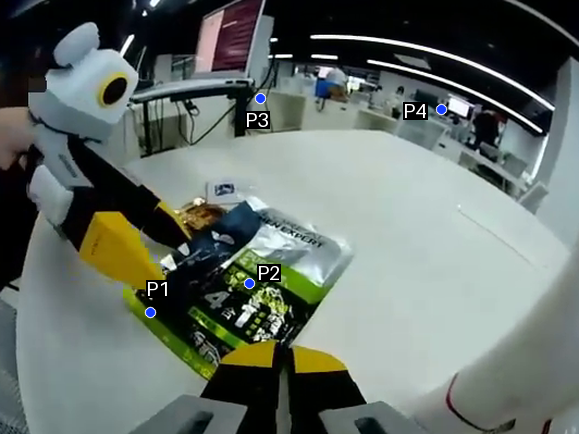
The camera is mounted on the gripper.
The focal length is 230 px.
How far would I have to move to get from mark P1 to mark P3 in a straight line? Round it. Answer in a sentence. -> In the real scene, mark P1 and mark P3 are separated by 148 in, point to point.
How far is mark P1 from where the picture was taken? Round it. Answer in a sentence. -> The depth of mark P1 is 5 in.
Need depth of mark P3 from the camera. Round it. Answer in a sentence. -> The camera is separated from mark P3 by 131 in.
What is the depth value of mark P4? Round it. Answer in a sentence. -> Seen from the camera, mark P4 lies at a depth of 143 in.
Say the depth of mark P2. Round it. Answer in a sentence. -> In camera coordinates, mark P2 has a depth of 6 in.
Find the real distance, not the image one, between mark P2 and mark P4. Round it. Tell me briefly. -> Straight-line distance, mark P2 to mark P4: 206 in.
